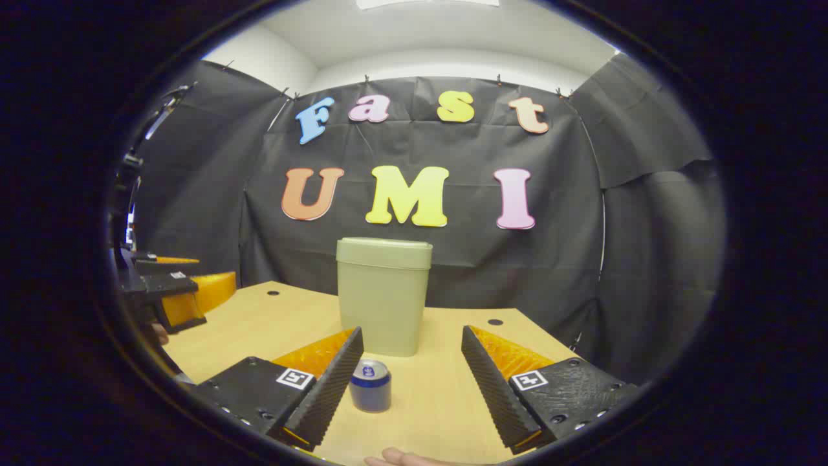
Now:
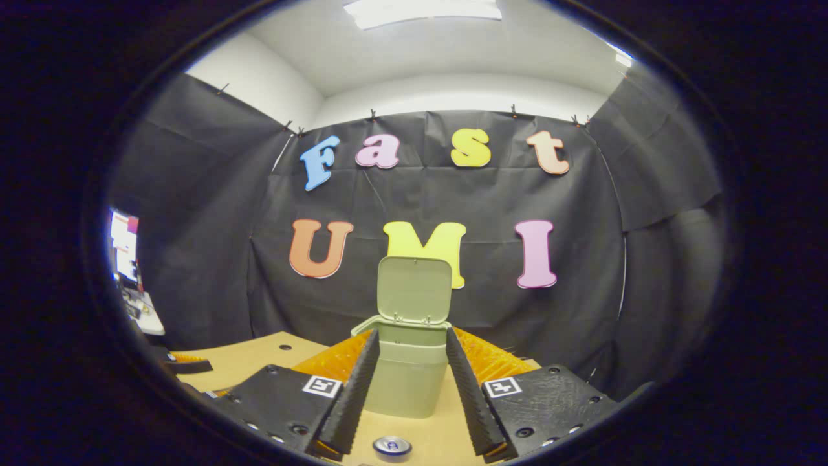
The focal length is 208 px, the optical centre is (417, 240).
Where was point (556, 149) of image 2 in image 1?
[537, 112]
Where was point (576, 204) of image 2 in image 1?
[554, 159]
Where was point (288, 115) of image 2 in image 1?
[285, 83]
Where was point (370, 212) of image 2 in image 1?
[360, 159]
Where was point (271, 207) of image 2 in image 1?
[266, 161]
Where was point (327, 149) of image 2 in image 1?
[322, 108]
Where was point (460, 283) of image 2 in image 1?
[443, 221]
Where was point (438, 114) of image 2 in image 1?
[428, 79]
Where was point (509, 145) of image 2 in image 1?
[492, 107]
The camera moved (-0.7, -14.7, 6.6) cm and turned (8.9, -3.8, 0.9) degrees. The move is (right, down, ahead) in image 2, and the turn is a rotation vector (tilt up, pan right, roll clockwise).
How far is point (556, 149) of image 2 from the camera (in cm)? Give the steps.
In image 1: (537, 112)
Lens distortion: too large to triangulate
Estimated depth ≈ 73.4 cm
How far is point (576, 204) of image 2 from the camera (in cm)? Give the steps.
In image 1: (554, 159)
Lens distortion: too large to triangulate
Estimated depth ≈ 67.9 cm
